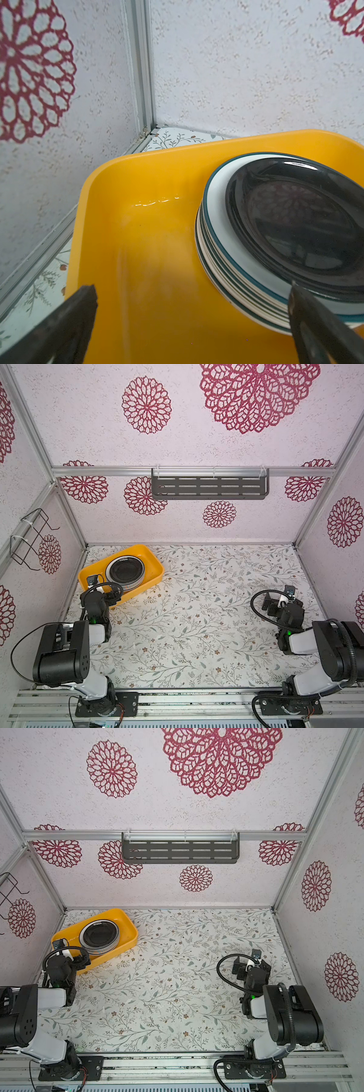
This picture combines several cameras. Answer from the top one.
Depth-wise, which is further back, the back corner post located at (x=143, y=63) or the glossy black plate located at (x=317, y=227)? back corner post
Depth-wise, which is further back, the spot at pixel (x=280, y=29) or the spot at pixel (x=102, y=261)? spot at pixel (x=280, y=29)
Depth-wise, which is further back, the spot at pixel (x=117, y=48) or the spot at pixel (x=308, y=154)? spot at pixel (x=117, y=48)
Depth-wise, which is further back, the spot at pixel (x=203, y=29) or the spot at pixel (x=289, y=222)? spot at pixel (x=203, y=29)
